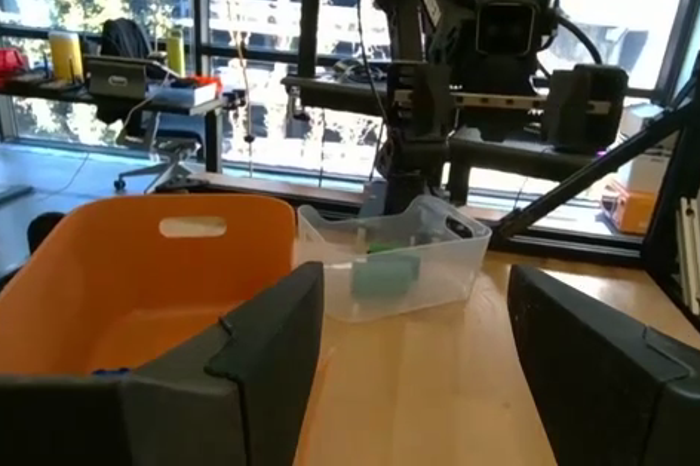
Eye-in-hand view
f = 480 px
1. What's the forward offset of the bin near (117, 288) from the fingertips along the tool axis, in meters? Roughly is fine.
0.30 m.
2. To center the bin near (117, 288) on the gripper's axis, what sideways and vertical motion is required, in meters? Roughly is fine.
0.25 m to the left and 0.17 m down.
